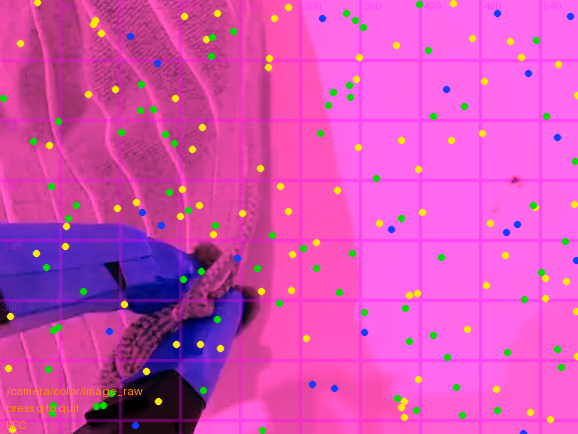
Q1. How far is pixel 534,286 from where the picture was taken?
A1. roughly 156 millimeters

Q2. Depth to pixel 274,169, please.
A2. roughly 179 millimeters

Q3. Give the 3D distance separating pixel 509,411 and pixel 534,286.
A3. roughly 38 millimeters

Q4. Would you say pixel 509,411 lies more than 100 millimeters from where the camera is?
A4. yes

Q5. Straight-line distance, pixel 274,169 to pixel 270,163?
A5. roughly 2 millimeters

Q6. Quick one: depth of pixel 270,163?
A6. roughly 179 millimeters

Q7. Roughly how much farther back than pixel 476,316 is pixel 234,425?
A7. roughly 34 millimeters

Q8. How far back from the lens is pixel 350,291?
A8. roughly 175 millimeters

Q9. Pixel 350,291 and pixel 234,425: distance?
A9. roughly 68 millimeters

